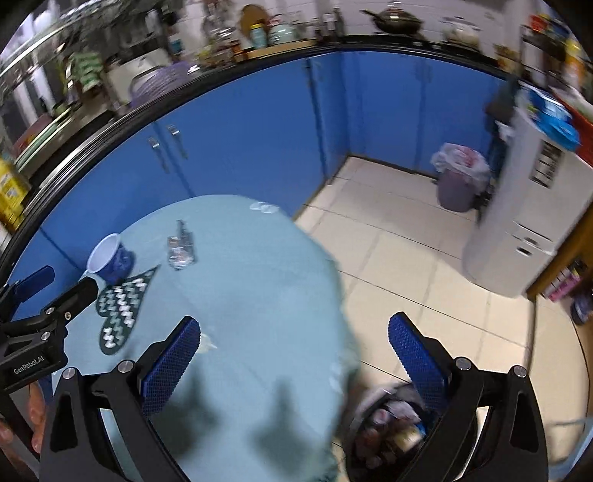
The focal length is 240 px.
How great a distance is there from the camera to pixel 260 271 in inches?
11.11

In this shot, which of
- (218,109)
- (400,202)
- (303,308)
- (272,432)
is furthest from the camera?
(400,202)

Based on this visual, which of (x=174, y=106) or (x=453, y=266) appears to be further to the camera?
(x=453, y=266)

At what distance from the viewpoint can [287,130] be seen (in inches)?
34.80

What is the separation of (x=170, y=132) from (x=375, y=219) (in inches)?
37.81

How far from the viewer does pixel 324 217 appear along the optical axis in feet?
3.85

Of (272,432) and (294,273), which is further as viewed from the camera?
(294,273)

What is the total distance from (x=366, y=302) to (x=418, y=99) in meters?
1.04

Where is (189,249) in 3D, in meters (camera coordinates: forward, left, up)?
(0.320, 0.157, -0.011)

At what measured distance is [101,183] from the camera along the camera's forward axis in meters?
0.38

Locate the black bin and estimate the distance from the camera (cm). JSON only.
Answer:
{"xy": [393, 436], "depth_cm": 35.9}

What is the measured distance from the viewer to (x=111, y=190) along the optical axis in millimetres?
410

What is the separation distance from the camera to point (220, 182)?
70.1 centimetres

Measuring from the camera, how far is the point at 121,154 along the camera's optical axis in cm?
40.2

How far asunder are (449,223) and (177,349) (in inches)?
49.52

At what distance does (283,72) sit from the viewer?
0.73 metres

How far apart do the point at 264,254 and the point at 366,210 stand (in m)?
0.96

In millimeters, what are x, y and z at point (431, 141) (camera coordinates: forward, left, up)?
(1074, -752, 561)
